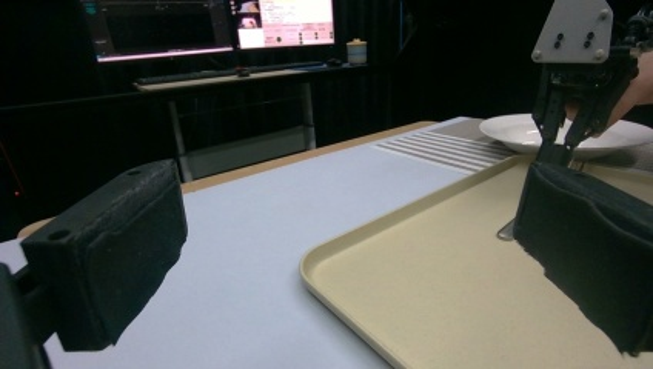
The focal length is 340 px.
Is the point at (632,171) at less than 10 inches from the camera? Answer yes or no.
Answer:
no
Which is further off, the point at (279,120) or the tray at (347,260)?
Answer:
point at (279,120)
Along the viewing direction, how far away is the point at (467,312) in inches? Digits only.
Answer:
8.6
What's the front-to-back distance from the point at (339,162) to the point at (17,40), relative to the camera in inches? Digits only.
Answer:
27.2
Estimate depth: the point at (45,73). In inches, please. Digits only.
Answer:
50.5
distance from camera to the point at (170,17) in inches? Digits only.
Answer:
59.1
